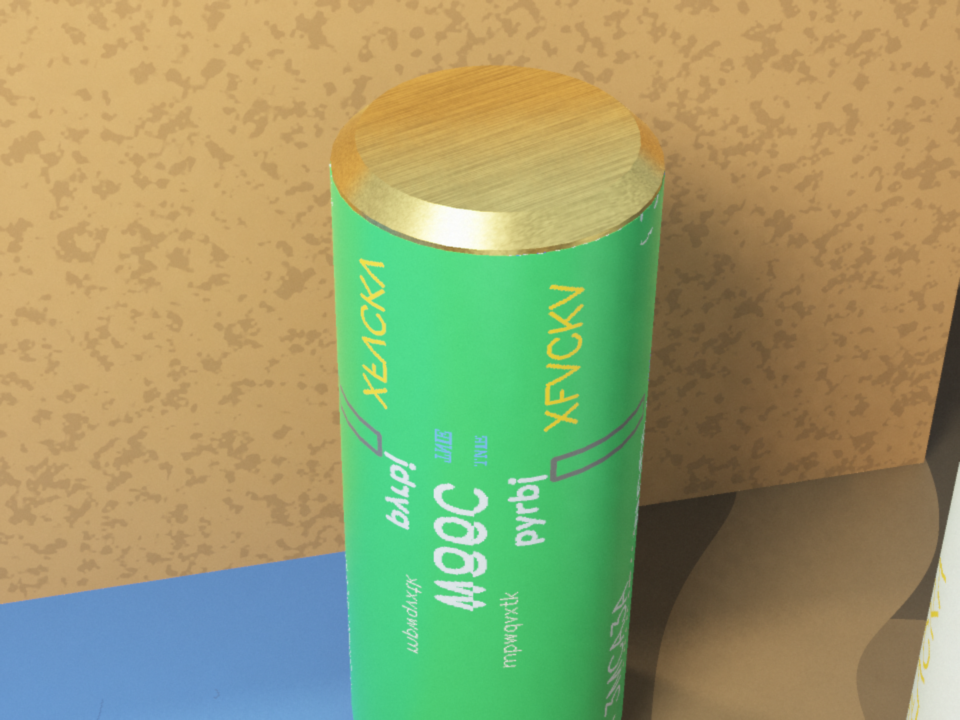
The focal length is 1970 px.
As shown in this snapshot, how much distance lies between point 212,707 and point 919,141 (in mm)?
182

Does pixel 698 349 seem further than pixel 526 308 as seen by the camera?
Yes

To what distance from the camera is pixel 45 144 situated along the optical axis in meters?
0.35

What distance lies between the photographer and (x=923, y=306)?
0.43m

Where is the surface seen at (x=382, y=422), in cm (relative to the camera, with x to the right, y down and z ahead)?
(-1.6, 1.0, 32.1)

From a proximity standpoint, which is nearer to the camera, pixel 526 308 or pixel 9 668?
pixel 526 308

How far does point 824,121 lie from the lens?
1.283 ft

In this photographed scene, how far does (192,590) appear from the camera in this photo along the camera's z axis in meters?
0.42

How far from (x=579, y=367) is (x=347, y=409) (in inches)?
1.73

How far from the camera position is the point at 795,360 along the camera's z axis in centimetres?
42.7

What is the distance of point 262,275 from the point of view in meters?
0.38

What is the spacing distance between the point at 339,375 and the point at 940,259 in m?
0.15

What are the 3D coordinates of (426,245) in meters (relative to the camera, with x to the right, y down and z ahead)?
(-0.008, -0.017, 0.294)

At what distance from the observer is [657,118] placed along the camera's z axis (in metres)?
0.38

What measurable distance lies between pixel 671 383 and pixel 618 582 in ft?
0.27

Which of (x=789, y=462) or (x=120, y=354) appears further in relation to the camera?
(x=789, y=462)

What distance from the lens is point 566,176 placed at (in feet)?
0.99

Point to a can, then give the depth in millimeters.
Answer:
[492, 391], 308 millimeters
